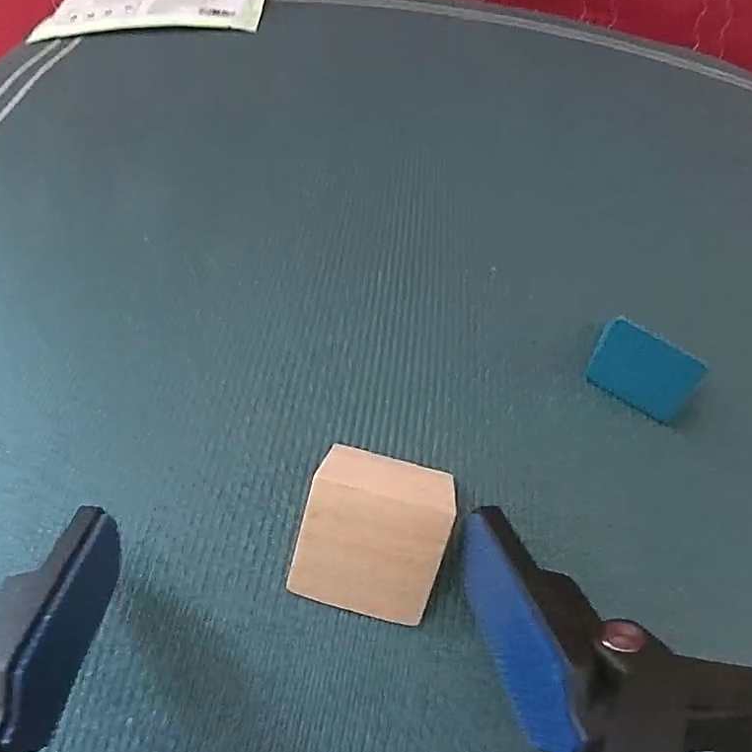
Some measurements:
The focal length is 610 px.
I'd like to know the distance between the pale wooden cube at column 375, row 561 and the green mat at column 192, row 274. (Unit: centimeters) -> Around 10.5 cm
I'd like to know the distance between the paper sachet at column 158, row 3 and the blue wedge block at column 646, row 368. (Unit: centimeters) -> Around 34.2 cm
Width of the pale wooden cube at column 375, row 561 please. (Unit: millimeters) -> Around 29 mm
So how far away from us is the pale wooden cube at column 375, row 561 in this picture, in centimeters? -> Around 11.5 cm
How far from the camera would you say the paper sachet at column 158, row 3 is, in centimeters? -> Around 32.9 cm
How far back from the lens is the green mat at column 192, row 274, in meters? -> Around 0.183 m
